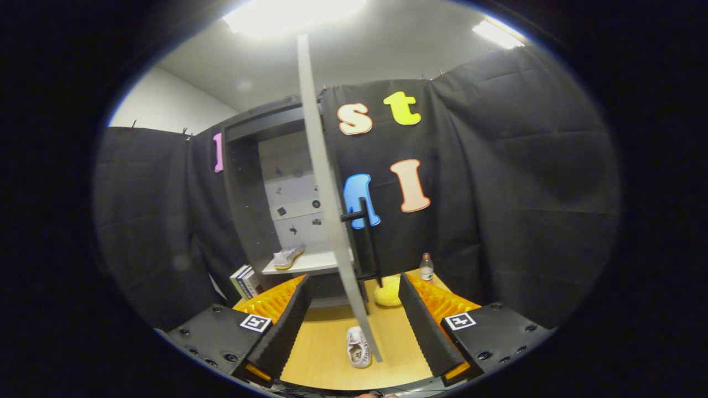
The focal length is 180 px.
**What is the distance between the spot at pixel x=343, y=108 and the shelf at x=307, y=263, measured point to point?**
90.0 centimeters.

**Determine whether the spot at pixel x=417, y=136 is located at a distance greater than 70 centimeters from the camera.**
Yes.

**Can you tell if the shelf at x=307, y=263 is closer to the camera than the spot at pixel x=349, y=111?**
Yes.

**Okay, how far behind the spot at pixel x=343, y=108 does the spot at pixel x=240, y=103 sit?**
22.7 centimeters.

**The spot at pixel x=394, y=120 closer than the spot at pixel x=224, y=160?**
No.

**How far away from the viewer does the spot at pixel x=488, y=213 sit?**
75.4 centimeters.

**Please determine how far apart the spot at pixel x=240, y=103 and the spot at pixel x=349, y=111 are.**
111.6 centimeters.

